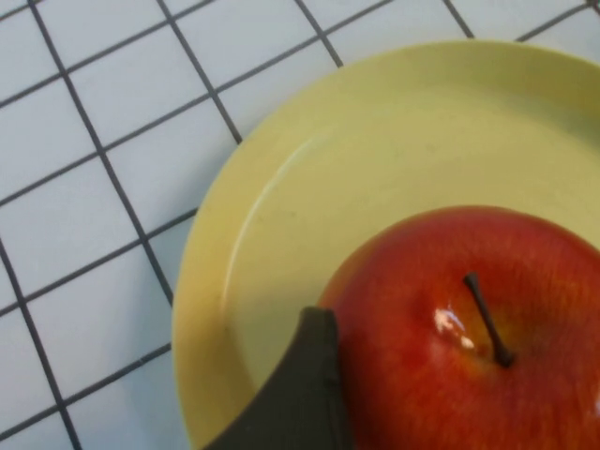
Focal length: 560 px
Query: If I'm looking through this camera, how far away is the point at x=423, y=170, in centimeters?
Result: 20.5 centimeters.
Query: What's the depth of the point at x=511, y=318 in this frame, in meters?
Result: 0.101 meters.
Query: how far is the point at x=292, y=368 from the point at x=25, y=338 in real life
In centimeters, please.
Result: 15.1 centimeters.
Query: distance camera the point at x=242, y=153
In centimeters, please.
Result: 20.2 centimeters.
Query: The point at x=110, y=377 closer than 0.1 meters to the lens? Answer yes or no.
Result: No.
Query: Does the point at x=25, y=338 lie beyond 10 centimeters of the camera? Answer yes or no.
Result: Yes.
